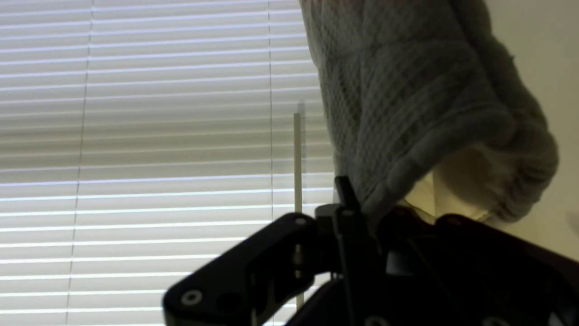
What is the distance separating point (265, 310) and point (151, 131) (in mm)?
448

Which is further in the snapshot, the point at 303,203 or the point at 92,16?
the point at 92,16

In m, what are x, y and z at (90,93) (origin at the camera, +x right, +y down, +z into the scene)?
(-0.306, -0.108, 0.506)

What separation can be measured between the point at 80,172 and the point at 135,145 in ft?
0.291

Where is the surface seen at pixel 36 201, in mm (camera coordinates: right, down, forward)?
(-371, 54, 484)

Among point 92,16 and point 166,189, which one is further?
point 92,16

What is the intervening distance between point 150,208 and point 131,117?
0.140 metres

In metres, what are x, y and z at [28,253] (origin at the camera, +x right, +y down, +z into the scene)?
(-0.375, 0.127, 0.473)

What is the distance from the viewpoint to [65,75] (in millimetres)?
513

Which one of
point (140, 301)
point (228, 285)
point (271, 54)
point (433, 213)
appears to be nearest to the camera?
point (228, 285)

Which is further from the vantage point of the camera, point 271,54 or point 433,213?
point 271,54

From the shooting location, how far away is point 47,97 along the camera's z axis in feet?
1.665

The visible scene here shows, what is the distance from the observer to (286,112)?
485 mm

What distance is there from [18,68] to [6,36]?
6.2 cm

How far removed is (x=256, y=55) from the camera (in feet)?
1.654

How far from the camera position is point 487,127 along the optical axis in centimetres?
10.8

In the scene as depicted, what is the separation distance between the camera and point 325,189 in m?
0.461

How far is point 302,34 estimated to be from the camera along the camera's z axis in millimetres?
506

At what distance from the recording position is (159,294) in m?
0.450

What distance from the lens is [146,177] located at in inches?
18.89

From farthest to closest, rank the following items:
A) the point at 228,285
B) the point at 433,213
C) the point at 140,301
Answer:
the point at 140,301, the point at 433,213, the point at 228,285

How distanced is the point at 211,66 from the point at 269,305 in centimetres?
45.8

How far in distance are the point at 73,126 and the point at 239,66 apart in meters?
0.264
